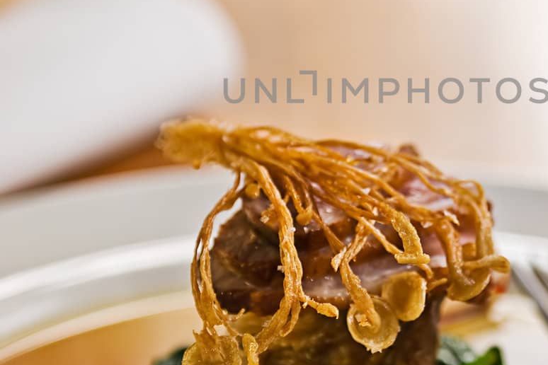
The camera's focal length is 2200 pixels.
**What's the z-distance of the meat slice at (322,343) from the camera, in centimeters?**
About 50.3 centimeters.

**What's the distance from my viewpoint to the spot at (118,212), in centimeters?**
About 58.6 centimeters.

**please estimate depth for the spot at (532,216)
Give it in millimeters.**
About 581 millimeters.

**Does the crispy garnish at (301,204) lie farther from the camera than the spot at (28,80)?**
Nope.

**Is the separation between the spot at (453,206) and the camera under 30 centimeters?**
Nope.

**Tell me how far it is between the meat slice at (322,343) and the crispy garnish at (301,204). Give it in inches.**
About 1.3 inches.

